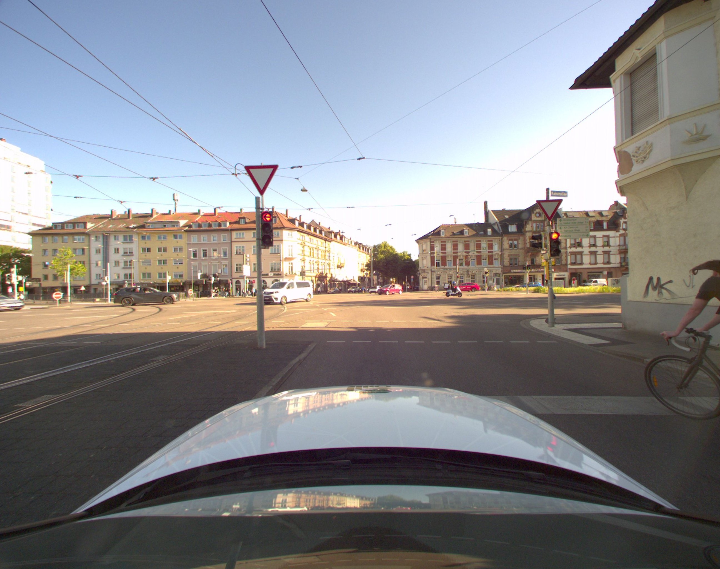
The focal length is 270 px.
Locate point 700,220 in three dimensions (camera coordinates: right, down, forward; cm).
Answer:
(735, -136, 589)

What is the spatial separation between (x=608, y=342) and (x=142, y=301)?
101 ft

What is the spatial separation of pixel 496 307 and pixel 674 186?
33.7ft

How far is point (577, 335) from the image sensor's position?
7.44 m

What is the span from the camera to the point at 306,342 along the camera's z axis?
272 inches

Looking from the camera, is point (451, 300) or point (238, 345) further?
point (451, 300)

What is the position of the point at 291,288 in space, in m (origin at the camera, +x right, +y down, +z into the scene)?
(-6.00, 0.43, 22.08)

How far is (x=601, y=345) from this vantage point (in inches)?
249

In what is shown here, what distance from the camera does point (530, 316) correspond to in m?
11.9

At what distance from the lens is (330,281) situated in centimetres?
7627

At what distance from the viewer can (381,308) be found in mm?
15856

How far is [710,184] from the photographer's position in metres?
5.69

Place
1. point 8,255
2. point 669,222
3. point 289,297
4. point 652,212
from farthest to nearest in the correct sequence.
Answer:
1. point 8,255
2. point 289,297
3. point 652,212
4. point 669,222

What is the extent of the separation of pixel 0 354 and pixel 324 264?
67271 millimetres

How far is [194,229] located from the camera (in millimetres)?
58129

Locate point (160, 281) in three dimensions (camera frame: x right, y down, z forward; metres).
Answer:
(-44.39, -0.30, 58.43)

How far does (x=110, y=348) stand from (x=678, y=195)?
45.2ft

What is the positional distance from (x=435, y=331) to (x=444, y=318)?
304 centimetres

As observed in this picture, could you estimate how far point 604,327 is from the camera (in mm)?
8110

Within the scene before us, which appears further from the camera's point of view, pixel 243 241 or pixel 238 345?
pixel 243 241

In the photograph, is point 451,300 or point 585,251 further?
point 585,251

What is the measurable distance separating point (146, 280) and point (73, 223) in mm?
20842

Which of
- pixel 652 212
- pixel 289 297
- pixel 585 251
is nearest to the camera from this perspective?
pixel 652 212
